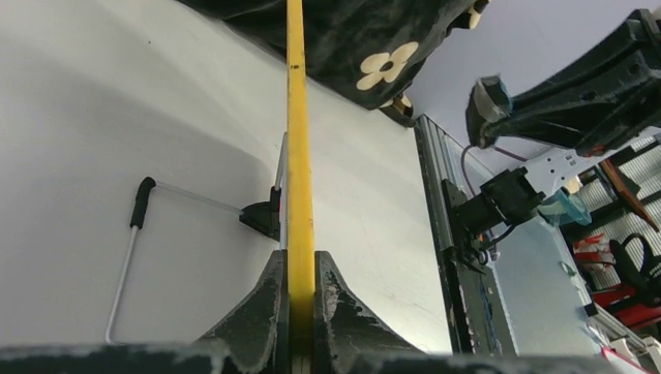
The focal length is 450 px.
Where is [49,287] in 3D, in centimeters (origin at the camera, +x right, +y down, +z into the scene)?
(-18.9, 6.8, 28.8)

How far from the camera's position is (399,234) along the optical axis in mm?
660

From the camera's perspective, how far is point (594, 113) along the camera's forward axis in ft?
1.178

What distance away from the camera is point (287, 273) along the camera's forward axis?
11.0 centimetres

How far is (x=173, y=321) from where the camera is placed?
0.336 meters

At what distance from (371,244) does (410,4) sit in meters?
0.346

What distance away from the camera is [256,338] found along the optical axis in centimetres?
7.4

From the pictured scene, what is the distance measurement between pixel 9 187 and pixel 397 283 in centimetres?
44.0

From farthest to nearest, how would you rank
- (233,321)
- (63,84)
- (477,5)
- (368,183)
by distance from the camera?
(477,5) → (368,183) → (63,84) → (233,321)

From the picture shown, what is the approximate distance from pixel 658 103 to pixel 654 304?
361.6cm

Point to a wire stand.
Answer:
(131,258)

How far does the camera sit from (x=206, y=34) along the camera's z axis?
593 mm

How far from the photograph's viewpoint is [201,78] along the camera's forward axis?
1.750 feet

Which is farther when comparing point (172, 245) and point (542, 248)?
point (542, 248)

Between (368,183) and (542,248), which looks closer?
(368,183)

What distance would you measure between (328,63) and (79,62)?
1.228 feet

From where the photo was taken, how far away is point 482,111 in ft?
1.206

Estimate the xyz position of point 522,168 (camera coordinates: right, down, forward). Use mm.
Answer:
(306, -28, 726)
